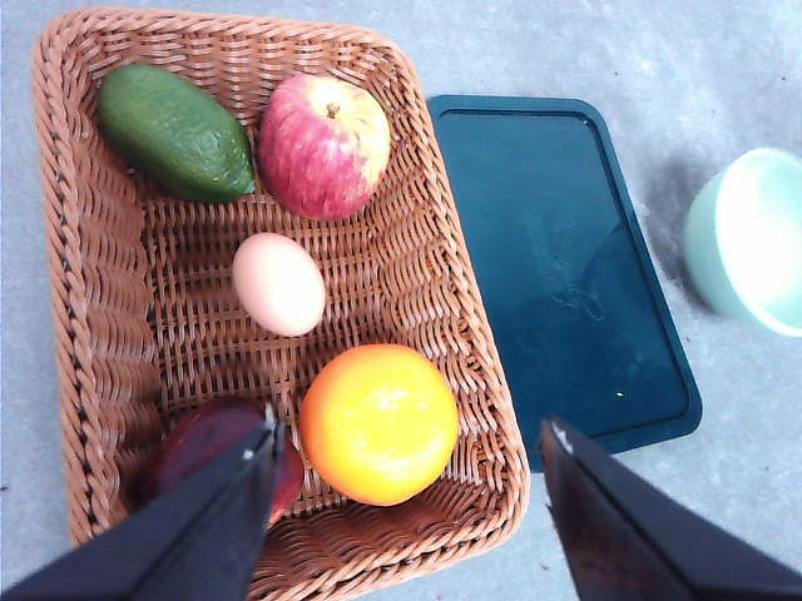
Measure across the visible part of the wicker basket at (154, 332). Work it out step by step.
Actual size ≈ 19.6 cm
Edges: (55, 317), (474, 282)
Size in the image = √((474 − 55)² + (317 − 282)²) = 420 px
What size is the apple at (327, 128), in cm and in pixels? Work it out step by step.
Actual size ≈ 7.6 cm
Edges: (304, 216), (341, 80)
Size in the image = √((341 − 304)² + (216 − 80)²) = 141 px
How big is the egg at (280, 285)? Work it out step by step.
Actual size ≈ 5.6 cm
Edges: (240, 245), (317, 322)
Size in the image = √((317 − 240)² + (322 − 245)²) = 109 px
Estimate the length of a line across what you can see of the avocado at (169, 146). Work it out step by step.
Actual size ≈ 5.2 cm
Edges: (149, 176), (207, 93)
Size in the image = √((207 − 149)² + (176 − 93)²) = 101 px
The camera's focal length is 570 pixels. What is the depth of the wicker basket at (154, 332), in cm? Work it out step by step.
Depth = focal length × actual size / size in the image = 570 × 19.6 / 420 = 26.6 cm
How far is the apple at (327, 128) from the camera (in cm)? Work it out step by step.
Depth = focal length × actual size / size in the image = 570 × 7.6 / 141 = 30.7 cm
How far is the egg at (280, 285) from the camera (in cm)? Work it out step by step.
Depth = focal length × actual size / size in the image = 570 × 5.6 / 109 = 29.3 cm
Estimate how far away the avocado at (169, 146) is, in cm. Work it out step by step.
Depth = focal length × actual size / size in the image = 570 × 5.2 / 101 = 29.3 cm
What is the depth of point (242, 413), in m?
0.247
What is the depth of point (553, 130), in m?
0.454
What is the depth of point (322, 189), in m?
0.301
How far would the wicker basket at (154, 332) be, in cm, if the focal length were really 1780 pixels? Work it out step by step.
Depth = focal length × actual size / size in the image = 1780 × 19.6 / 420 = 83.1 cm
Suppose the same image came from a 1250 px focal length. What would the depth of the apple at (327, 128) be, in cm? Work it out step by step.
Depth = focal length × actual size / size in the image = 1250 × 7.6 / 141 = 67.4 cm
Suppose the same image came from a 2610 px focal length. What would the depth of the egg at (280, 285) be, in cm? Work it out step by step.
Depth = focal length × actual size / size in the image = 2610 × 5.6 / 109 = 134.1 cm
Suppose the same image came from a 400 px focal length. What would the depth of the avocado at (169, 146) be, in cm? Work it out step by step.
Depth = focal length × actual size / size in the image = 400 × 5.2 / 101 = 20.6 cm
